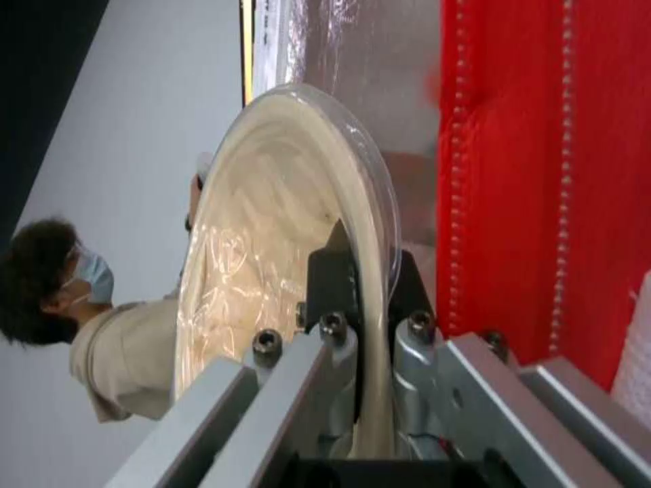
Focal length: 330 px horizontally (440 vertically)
the bowl located at 285,224 further than 0.096 metres from cam
Write 1 for yes and 0 for no.
Answer: 1
So how far away from us is the spot at 104,80 in this picture in m? No need to be exact.
Answer: 3.2 metres
Is the spot at 319,158 nearer the camera than the spot at 39,199, or is it the reverse?
Answer: The spot at 319,158
Nearer to camera: the spot at 62,320, or the spot at 129,160?
Answer: The spot at 62,320
Along the camera's optical axis, how much farther is the spot at 170,121 than the spot at 18,315 in m? No need to be exact.
Answer: 2.4 metres
Checking: how far is the bowl located at 285,224 from the spot at 170,121 in m? No need to be exact.
Answer: 3.5 metres
